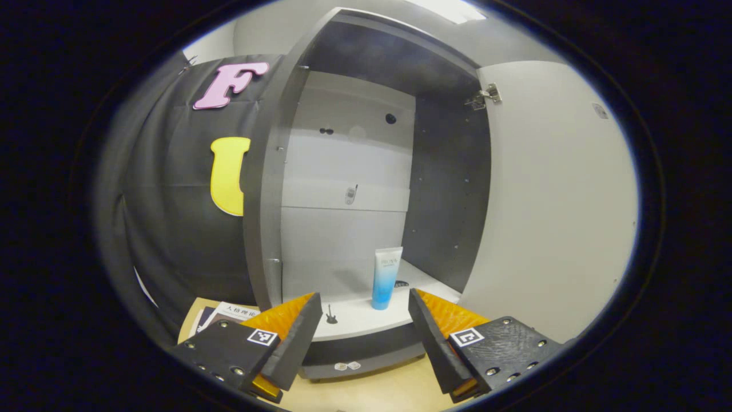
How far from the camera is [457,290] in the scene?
34.0 centimetres

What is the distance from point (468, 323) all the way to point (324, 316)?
0.815 feet

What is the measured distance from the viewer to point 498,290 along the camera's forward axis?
234mm

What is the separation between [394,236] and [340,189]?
232mm

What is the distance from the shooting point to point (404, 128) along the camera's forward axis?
51.7 centimetres

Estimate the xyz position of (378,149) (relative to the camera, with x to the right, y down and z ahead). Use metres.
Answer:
(0.037, -0.191, 0.494)

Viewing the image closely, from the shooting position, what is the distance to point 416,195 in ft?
1.665

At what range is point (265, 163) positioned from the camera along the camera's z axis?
0.134 m

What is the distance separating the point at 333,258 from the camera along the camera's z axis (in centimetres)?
48.5

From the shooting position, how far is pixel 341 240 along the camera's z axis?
48.5cm

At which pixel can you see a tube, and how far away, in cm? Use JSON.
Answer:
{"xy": [386, 277], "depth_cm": 27.3}

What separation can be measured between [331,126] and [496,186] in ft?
1.378

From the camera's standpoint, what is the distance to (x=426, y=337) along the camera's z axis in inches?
3.19

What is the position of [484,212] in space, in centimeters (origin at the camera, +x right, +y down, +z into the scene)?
(22.9, 0.7, 29.9)

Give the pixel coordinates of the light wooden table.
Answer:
(372, 395)

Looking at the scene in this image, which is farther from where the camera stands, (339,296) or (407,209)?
(407,209)

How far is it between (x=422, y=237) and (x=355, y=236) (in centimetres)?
18.4

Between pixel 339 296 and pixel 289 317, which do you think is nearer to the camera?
pixel 289 317

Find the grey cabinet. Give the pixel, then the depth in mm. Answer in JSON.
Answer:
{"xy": [260, 189], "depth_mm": 131}

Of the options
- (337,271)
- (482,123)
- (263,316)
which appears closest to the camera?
(263,316)
